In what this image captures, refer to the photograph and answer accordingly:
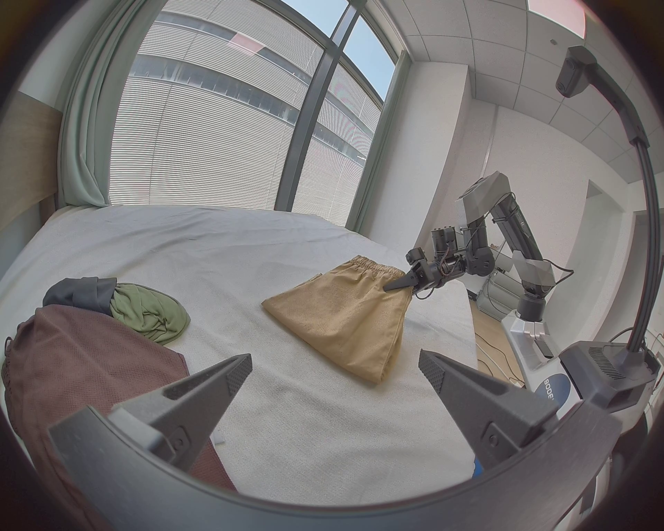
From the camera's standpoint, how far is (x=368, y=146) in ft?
6.33

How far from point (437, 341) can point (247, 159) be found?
1.52 meters

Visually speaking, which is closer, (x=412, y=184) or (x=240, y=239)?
(x=240, y=239)

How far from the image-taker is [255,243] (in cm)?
61.7

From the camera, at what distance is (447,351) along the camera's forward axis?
1.213 ft

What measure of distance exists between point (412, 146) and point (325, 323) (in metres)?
2.30

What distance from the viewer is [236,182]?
1.16 m

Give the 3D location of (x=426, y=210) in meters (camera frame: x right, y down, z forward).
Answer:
(1.085, -0.640, 1.868)

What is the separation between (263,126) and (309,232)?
0.95m

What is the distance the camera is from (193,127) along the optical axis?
0.73 metres

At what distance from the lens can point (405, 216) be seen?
2.00 meters

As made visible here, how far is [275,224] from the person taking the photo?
0.96 m

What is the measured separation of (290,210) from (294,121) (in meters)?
0.79

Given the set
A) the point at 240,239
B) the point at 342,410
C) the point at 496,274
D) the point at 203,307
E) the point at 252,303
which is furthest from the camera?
the point at 496,274

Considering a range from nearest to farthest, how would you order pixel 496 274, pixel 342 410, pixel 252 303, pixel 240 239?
1. pixel 342 410
2. pixel 252 303
3. pixel 240 239
4. pixel 496 274

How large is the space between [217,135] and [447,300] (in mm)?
1595

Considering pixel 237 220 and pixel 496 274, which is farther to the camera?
pixel 496 274

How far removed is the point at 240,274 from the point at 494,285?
2669 mm

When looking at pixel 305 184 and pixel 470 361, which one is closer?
pixel 470 361

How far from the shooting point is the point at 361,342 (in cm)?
28.8

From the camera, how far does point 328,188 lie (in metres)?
1.81

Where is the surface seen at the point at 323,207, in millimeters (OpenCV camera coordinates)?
(-86, -630, 1894)

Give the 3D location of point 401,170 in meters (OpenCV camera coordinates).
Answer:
(0.829, -1.133, 1.896)
